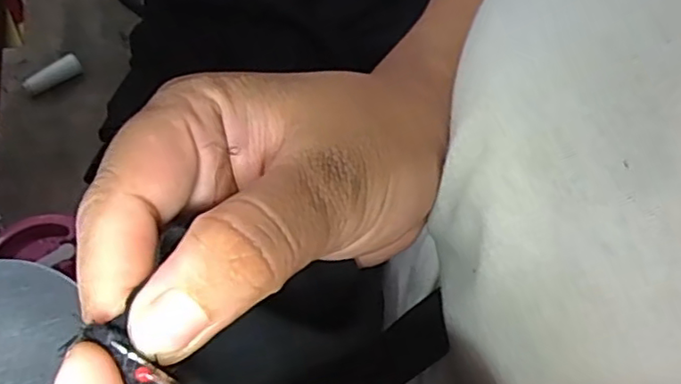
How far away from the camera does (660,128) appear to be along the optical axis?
5.43 inches

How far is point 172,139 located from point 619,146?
10.8cm

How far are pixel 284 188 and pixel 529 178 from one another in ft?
0.203

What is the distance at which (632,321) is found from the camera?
0.135m

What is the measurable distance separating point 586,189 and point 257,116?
8.7 centimetres

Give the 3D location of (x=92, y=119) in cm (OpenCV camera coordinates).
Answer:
(-51.2, -15.0, 130.2)

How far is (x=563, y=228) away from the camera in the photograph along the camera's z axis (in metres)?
0.152

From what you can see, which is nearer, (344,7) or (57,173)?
(344,7)

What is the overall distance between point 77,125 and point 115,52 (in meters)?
0.189

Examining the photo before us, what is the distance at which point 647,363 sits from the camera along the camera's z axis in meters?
0.130

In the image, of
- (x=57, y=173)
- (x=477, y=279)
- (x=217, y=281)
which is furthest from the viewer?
(x=57, y=173)

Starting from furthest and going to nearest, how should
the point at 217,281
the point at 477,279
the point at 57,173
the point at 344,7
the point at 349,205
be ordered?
the point at 57,173 > the point at 344,7 > the point at 477,279 > the point at 349,205 > the point at 217,281

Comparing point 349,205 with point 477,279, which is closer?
point 349,205

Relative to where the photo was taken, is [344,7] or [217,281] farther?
[344,7]

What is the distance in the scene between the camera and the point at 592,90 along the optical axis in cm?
15.0

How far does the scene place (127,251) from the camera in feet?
0.466

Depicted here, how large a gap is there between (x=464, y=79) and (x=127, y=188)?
105mm

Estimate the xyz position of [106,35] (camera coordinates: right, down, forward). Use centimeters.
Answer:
(-51.2, -34.2, 138.0)

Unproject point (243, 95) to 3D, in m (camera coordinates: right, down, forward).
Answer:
(-0.027, -0.027, 0.176)

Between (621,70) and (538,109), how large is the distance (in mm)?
21

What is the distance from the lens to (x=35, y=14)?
145.3 centimetres

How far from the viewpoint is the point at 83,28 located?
4.796 ft

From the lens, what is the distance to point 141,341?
5.27 inches
